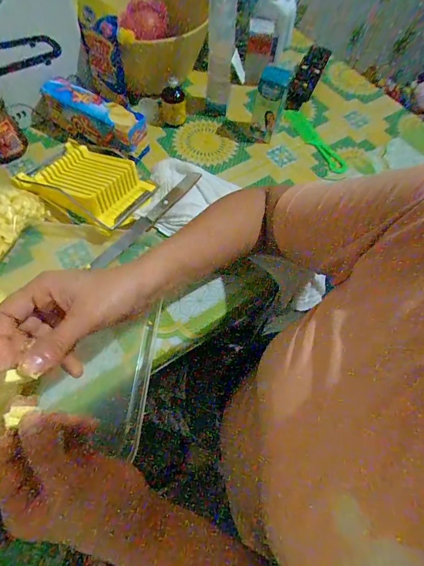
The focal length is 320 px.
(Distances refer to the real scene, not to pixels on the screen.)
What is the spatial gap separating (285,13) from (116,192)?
54.2cm

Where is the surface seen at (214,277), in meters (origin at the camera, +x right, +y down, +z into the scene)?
(0.003, -0.007, 0.435)

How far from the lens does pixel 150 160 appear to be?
1.786ft

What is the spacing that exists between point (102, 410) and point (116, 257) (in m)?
0.20

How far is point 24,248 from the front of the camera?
0.45 meters

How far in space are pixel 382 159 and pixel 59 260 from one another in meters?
0.57

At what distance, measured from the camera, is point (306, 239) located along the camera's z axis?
1.311 ft

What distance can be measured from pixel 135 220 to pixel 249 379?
0.27 meters

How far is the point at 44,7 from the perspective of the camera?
46.4 cm

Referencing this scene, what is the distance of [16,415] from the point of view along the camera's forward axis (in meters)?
0.22

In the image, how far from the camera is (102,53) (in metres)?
0.51

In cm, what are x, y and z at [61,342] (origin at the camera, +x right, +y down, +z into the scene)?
(-11.9, 4.7, 25.3)

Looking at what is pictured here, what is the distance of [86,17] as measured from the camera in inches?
18.94

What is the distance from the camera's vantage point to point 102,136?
1.673 ft

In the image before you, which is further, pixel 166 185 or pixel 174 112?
pixel 174 112

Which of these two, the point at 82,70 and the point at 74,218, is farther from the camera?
the point at 82,70

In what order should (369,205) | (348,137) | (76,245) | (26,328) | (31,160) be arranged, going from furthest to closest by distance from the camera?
(348,137) > (31,160) > (76,245) > (369,205) > (26,328)

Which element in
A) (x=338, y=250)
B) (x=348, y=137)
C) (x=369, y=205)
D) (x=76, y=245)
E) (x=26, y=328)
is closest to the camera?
(x=26, y=328)

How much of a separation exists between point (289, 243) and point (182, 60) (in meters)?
0.42

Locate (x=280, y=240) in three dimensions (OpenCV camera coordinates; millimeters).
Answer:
(88, -54, 407)

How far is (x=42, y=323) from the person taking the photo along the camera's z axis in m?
0.25

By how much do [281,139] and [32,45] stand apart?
1.375 ft

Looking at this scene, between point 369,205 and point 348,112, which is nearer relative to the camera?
point 369,205
